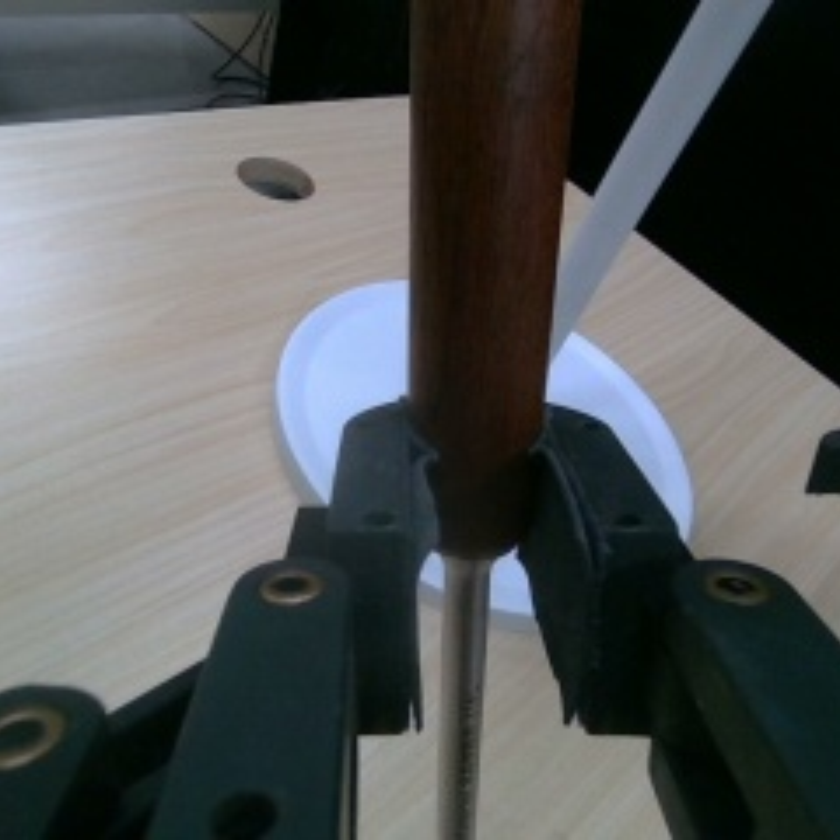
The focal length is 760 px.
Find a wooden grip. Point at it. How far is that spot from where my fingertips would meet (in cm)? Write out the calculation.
Where the fingertips would meet: at (464, 470), depth ~ 11.4 cm
Wooden grip: at (495, 264), depth ~ 8.6 cm
Forward = object depth - fingertip depth = 8.6 - 11.4 = -2.8 cm
Right of the fingertips ~ 0.1 cm
Down from the fingertips ~ -2.5 cm
Total distance = sqrt(forward**2 + right**2 + down**2) = sqrt((-2.8)**2 + 0.1**2 + (-2.5)**2) = 3.8 cm
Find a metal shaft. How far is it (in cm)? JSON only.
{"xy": [463, 698], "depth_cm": 11.5}
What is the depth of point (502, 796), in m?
0.252
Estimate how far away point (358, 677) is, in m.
0.077
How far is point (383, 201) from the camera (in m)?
0.494
